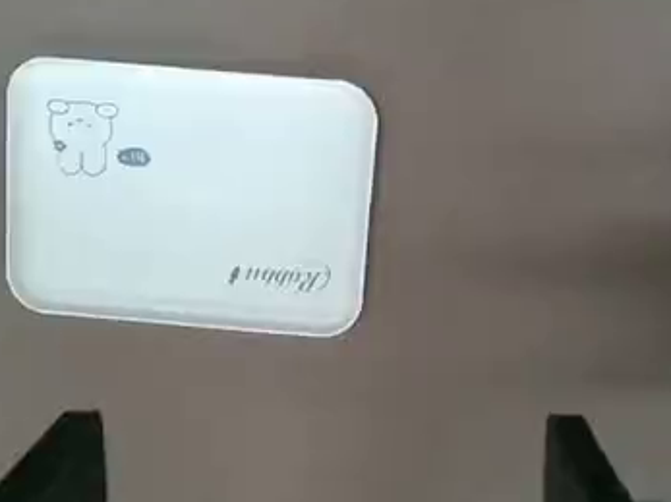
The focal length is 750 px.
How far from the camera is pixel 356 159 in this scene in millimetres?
626

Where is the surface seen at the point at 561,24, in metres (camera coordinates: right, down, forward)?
(0.186, -0.186, 0.593)

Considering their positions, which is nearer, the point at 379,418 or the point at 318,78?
the point at 318,78

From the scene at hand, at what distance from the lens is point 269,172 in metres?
0.634

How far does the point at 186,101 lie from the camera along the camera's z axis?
624mm

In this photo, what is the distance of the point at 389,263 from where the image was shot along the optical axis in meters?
0.652

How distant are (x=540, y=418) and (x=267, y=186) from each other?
1.048ft

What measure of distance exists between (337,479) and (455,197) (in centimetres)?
28.2

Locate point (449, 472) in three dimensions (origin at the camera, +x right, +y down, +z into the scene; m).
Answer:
(0.104, 0.200, 0.698)

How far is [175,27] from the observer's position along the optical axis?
2.004ft

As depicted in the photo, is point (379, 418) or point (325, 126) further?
point (379, 418)

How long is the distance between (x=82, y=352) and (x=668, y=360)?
1.706ft

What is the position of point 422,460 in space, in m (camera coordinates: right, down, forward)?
(0.080, 0.189, 0.697)

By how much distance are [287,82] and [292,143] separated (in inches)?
2.03

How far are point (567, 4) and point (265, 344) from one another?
388 millimetres

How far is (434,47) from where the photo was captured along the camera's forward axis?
603mm

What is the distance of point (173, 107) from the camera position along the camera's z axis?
0.626 m

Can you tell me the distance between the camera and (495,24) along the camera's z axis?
59.6 cm

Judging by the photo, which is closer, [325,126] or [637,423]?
[325,126]

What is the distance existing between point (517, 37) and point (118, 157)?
348mm

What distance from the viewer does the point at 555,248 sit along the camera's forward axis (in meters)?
0.641
